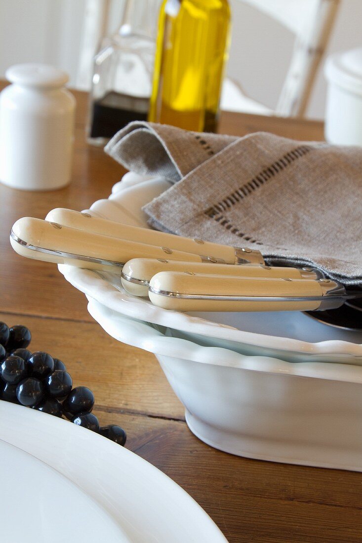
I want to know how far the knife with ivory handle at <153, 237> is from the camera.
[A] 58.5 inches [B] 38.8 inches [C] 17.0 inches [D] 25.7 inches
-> C
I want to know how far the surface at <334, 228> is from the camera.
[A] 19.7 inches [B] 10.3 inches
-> A
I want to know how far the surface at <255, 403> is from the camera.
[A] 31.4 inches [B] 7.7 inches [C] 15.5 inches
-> C
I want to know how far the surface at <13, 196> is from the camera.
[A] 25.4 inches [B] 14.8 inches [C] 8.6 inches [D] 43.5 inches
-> A
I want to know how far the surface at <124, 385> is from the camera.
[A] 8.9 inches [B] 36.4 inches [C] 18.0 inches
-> C
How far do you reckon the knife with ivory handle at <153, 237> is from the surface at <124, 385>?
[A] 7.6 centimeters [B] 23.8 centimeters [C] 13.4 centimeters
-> A
